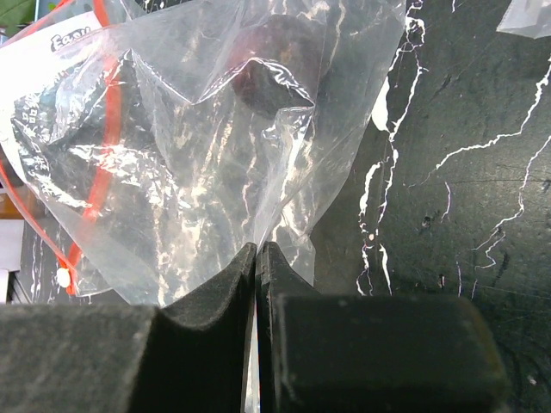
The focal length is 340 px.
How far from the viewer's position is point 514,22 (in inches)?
5.13

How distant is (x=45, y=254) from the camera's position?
57.3 cm

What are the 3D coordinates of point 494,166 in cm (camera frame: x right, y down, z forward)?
(8.6, -1.7, 13.3)

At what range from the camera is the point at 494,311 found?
0.131 meters

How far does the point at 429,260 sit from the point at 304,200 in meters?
0.069

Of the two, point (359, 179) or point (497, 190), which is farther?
point (359, 179)

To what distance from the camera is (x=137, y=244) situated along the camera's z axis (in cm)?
23.4

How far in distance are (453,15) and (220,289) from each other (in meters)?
0.151

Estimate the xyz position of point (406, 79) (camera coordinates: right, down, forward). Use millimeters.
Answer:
(61, -61, 158)

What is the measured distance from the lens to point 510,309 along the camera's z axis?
4.99 inches

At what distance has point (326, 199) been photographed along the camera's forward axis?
0.183m

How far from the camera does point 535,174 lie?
4.87 inches

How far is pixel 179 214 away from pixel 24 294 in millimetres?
642

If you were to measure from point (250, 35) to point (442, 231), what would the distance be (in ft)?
0.500

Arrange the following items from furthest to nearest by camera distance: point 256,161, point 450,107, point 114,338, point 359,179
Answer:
point 256,161 > point 359,179 > point 450,107 > point 114,338

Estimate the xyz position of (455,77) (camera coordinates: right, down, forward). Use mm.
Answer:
(77, -57, 144)

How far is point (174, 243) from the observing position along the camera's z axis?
0.751ft

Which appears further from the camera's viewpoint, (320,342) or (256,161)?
(256,161)

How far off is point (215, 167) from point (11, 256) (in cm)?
74.8

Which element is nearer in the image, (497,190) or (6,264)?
(497,190)

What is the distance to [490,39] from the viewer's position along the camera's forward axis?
0.135 m

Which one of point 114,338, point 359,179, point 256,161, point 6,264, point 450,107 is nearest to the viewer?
point 114,338

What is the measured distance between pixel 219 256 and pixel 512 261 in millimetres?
152
